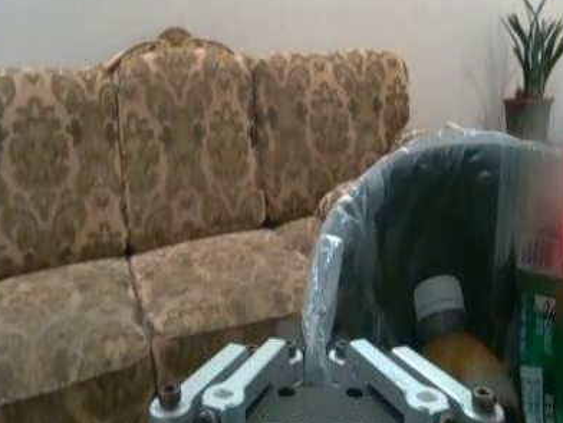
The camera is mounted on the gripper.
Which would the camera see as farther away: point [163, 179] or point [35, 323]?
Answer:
point [163, 179]
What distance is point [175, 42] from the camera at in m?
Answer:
around 1.89 m
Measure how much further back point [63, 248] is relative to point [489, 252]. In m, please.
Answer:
around 1.27 m
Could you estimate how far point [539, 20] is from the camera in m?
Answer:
around 2.89 m
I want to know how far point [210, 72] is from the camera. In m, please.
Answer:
around 1.82 m
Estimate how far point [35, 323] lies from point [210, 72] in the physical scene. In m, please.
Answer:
around 0.92 m
